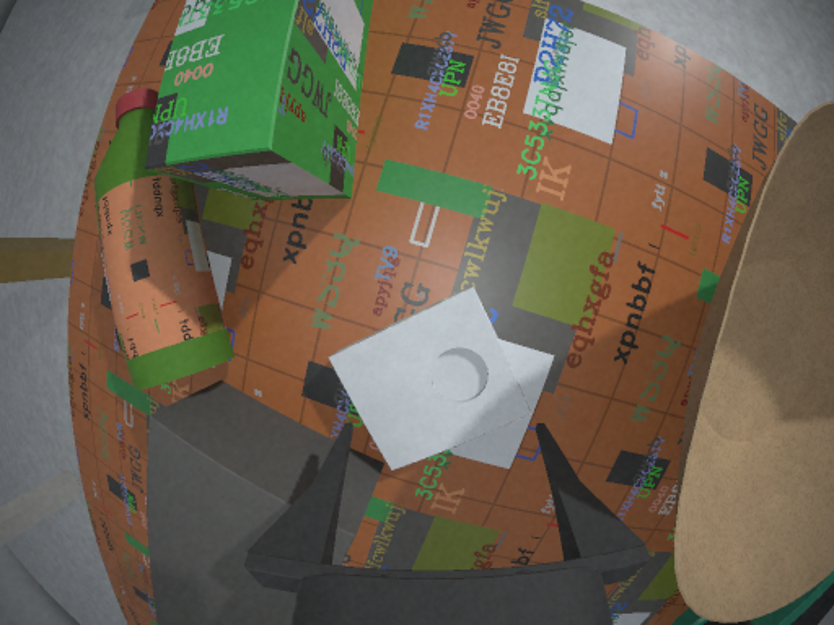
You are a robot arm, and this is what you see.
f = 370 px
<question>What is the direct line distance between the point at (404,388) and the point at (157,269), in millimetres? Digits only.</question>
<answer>125</answer>
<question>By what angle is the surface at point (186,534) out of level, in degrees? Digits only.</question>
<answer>0</answer>
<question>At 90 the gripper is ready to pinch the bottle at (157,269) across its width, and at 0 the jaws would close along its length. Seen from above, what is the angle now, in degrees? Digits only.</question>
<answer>74</answer>
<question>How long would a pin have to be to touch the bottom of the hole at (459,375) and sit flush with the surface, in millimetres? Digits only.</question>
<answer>3</answer>
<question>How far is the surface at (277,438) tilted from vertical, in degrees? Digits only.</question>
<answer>0</answer>
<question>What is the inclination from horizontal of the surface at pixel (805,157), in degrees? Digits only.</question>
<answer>55</answer>
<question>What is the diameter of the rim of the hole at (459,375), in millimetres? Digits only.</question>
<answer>25</answer>
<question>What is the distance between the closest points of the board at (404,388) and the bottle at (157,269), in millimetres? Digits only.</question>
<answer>51</answer>
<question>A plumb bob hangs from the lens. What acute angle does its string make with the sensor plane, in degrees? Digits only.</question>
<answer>81</answer>
